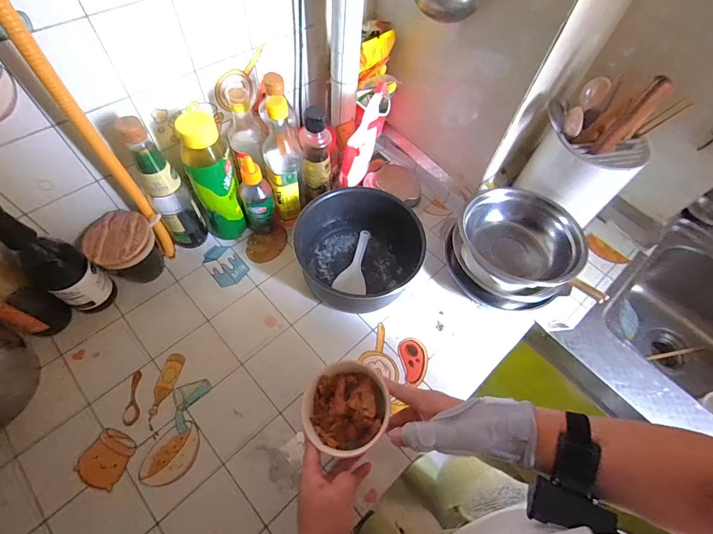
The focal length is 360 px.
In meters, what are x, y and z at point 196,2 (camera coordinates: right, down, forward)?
(-0.211, -0.349, 0.472)

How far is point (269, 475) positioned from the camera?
1.634ft

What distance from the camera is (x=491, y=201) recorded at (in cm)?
60.8

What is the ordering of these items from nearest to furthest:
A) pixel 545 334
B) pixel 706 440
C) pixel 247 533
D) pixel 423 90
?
pixel 706 440, pixel 247 533, pixel 545 334, pixel 423 90

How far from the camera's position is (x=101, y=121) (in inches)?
19.18

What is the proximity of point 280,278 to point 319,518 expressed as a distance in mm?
382

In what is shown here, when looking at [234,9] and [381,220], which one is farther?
[381,220]

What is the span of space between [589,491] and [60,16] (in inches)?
29.11

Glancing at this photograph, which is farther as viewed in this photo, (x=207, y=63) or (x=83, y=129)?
(x=207, y=63)

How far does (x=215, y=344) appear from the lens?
0.59 meters

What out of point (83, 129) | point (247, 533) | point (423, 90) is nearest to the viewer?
point (83, 129)

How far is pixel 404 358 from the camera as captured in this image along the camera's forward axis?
59.6 centimetres

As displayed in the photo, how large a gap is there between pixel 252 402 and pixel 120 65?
19.58 inches

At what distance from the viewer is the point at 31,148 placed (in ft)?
1.48

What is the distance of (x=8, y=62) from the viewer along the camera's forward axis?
385mm

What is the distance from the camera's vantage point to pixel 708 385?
0.82 m

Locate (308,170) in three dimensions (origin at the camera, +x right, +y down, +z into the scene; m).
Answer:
(-0.085, -0.171, 0.633)

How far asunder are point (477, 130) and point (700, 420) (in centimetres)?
66.6

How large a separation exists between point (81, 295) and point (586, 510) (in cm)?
70.4

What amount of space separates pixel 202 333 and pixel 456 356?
42.7cm

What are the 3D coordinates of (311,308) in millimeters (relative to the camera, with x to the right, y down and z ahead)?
(-80, 72, 626)

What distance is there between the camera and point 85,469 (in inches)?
19.15
